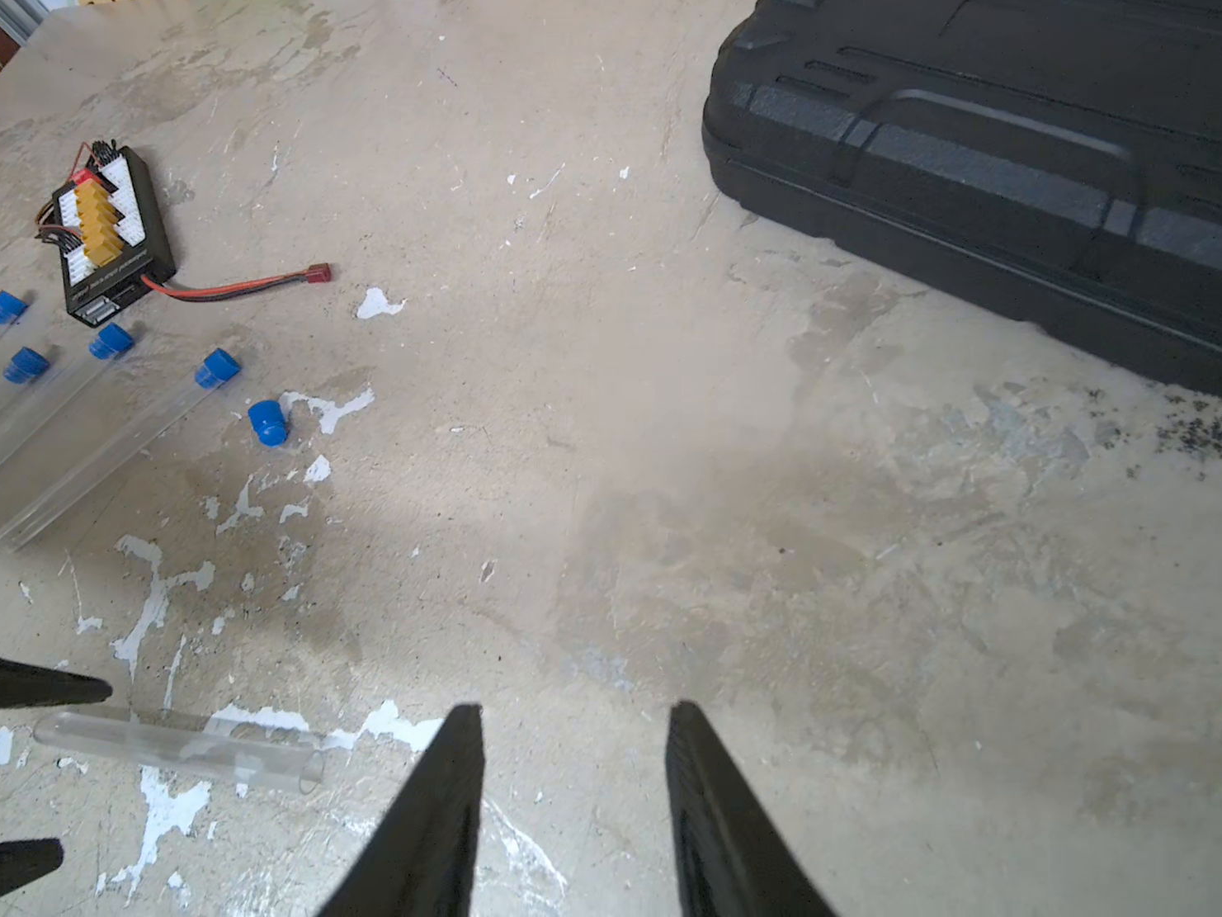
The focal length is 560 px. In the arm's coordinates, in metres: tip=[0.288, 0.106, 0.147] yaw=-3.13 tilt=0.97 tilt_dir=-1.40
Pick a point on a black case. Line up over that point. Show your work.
Black case: pixel (1054, 117)
Spot straight below the gripper: (651, 736)
Offset right in the picture ≈ 0.161 m
Offset up in the picture ≈ 0.184 m
Picture right, in the arm's axes = (cos(yaw), sin(yaw)) = (cos(-3.13), sin(-3.13)) = (-1.000, -0.012)
Picture up, in the arm's axes = (-sin(yaw), cos(yaw)) = (0.012, -1.000)
Move = offset right × picture right + offset up × picture up = 0.161 × (-1.000, -0.012) + 0.184 × (0.012, -1.000) = (-0.159, -0.186) m
Goal = tip + move = (0.288, 0.106) + (-0.159, -0.186) = (0.129, -0.080) m
Distance to move = √((-0.159)² + (-0.186)²) = 0.245 m
Lined up to begin with (within 0.02 m)? 0.245 ≥ 0.02, so no
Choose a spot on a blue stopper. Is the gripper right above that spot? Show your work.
Blue stopper: pixel (218, 368)
Spot straight below the gripper: (651, 736)
Offset right in the picture ≈ -0.238 m
Offset up in the picture ≈ 0.173 m
Picture right, in the arm's axes = (cos(yaw), sin(yaw)) = (cos(-3.13), sin(-3.13)) = (-1.000, -0.012)
Picture up, in the arm's axes = (-sin(yaw), cos(yaw)) = (0.012, -1.000)
Move = offset right × picture right + offset up × picture up = -0.238 × (-1.000, -0.012) + 0.173 × (0.012, -1.000) = (0.240, -0.170) m
Goal = tip + move = (0.288, 0.106) + (0.240, -0.170) = (0.528, -0.064) m
Distance to move = √(0.240² + (-0.170)²) = 0.294 m
Lined up (within 0.02 m)? 0.294 ≥ 0.02, so no
